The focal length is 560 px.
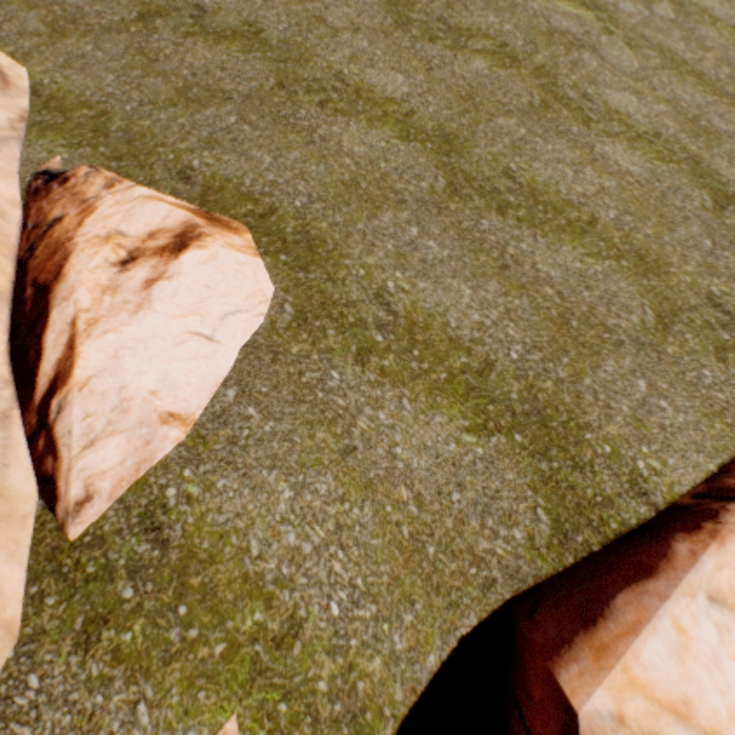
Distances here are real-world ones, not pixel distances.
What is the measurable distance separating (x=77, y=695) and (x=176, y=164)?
565 centimetres

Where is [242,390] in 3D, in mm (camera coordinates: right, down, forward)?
(-1108, 187, 4932)

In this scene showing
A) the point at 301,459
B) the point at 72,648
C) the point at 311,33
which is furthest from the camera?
the point at 311,33

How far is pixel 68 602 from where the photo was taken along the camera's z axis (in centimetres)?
381

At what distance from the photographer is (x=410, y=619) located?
14.1 feet

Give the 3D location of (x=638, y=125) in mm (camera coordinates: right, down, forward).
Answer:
(4487, -4019, 9056)

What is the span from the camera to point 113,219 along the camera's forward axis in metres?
5.40

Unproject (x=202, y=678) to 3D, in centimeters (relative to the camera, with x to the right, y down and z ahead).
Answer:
(-107, 200, 369)

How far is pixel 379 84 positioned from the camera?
833 centimetres

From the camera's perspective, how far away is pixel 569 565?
4.78 meters

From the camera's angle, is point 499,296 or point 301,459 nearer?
point 301,459

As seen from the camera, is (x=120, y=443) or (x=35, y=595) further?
(x=120, y=443)

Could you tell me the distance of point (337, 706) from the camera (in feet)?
12.7

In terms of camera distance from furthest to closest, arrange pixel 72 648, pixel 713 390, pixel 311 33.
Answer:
pixel 311 33
pixel 713 390
pixel 72 648

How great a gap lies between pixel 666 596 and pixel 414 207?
4.83 meters

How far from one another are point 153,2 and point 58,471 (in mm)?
8499

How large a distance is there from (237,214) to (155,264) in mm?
1432

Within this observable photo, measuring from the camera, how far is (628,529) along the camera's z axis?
5018mm

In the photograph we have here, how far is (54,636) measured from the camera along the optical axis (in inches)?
145

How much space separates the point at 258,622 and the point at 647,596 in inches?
109

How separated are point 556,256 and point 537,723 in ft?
16.3

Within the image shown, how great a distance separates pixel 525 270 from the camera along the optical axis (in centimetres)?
655

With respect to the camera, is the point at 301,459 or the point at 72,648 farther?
the point at 301,459
